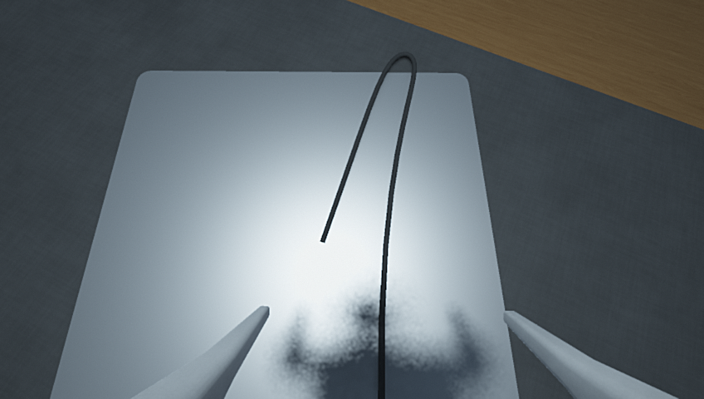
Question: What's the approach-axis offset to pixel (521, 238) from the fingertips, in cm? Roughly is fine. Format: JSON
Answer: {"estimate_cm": 11}

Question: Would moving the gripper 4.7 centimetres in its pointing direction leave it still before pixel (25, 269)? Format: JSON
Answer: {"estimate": true}

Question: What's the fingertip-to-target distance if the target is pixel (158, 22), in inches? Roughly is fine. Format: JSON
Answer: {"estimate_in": 14}

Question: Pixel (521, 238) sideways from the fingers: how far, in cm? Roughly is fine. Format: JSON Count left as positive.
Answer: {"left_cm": -12}

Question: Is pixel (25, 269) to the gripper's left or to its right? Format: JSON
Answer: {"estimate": "left"}

